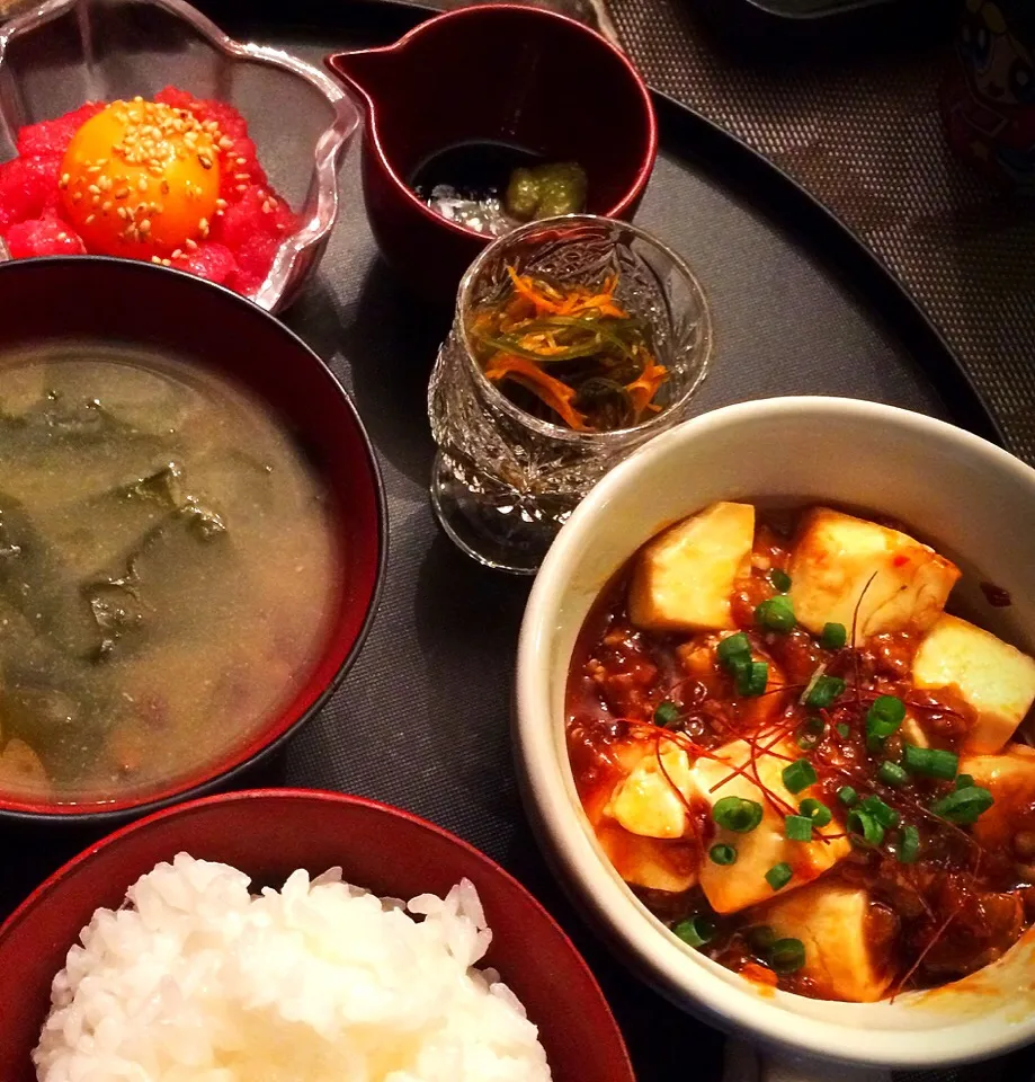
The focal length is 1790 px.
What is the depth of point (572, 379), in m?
0.399
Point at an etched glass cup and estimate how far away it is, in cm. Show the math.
Location: (519, 448)
Edge pixels: (462, 546), (641, 231)
Apparent size = sqrt((641 - 462)**2 + (546 - 231)**2) = 362 px
True size ~ 8.0 cm
Distance from the camera = focal length * true size / apparent size = 1790 * 8.0 / 362 = 39.6 cm
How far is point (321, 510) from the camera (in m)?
0.387
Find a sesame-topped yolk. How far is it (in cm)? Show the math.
Location: (142, 179)
Edge pixels: (65, 213), (230, 143)
Apparent size = sqrt((230 - 65)**2 + (213 - 143)**2) = 179 px
True size ~ 4.2 cm
Distance from the camera = focal length * true size / apparent size = 1790 * 4.2 / 179 = 42.0 cm
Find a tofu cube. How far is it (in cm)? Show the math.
Location: (765, 835)
Edge pixels: (740, 741), (772, 896)
Apparent size = sqrt((772 - 740)**2 + (896 - 741)**2) = 158 px
True size ~ 3.1 cm
Distance from the camera = focal length * true size / apparent size = 1790 * 3.1 / 158 = 35.1 cm
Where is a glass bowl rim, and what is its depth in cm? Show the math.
Location: (555, 428)
Edge pixels: (456, 302), (708, 367)
Apparent size = sqrt((708 - 456)**2 + (367 - 302)**2) = 260 px
True size ~ 5.5 cm
Distance from the camera = focal length * true size / apparent size = 1790 * 5.5 / 260 = 37.9 cm
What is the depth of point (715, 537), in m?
0.377
